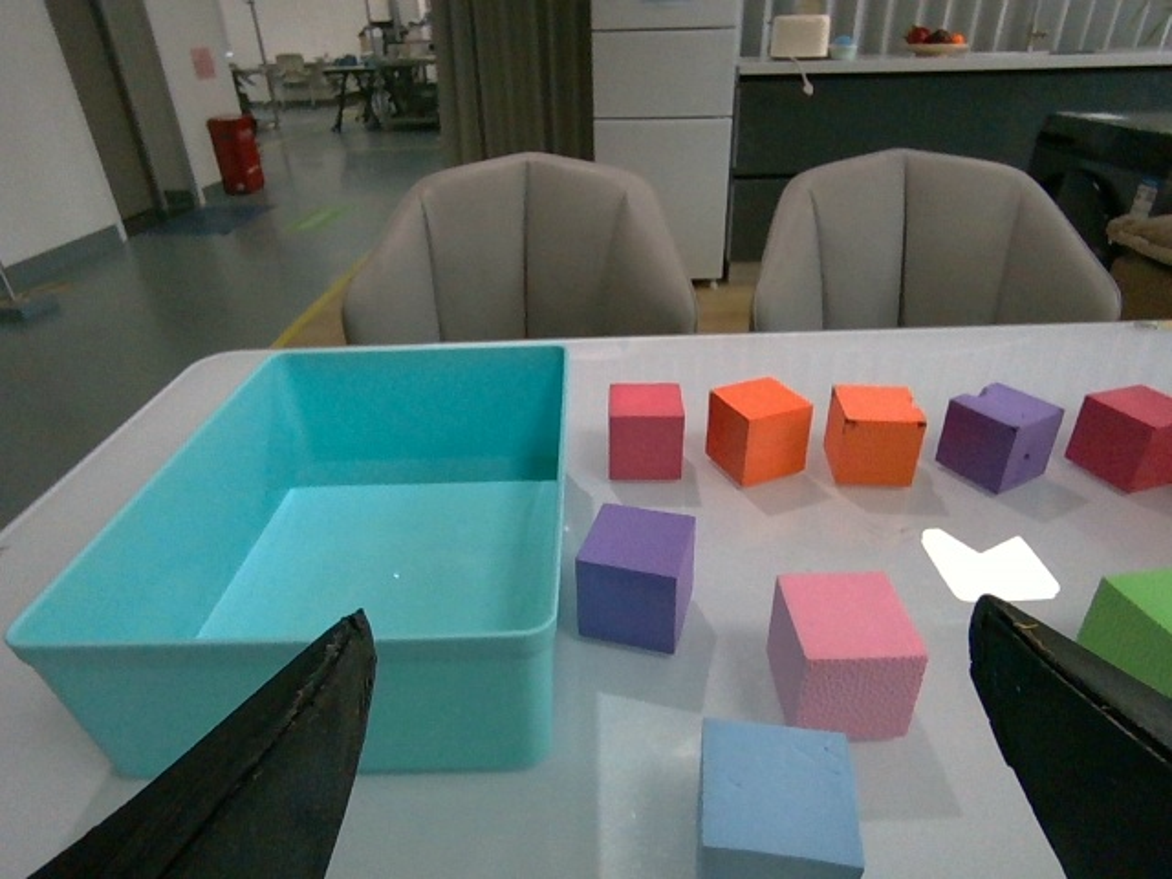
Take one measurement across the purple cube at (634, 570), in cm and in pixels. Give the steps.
Real size ≈ 8.1 cm
Edge pixels: (622, 645), (644, 510)
Size in the image = √((644 − 622)² + (645 − 510)²) = 137 px
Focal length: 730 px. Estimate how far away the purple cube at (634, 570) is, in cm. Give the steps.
Distance from the camera = focal length × real size ÷ size in the image = 730 × 8.1 ÷ 137 = 43.2 cm
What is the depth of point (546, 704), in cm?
34.2
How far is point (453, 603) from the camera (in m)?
0.473
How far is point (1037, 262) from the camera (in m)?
0.941
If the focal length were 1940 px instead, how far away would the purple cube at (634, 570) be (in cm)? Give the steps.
Distance from the camera = focal length × real size ÷ size in the image = 1940 × 8.1 ÷ 137 = 114.7 cm
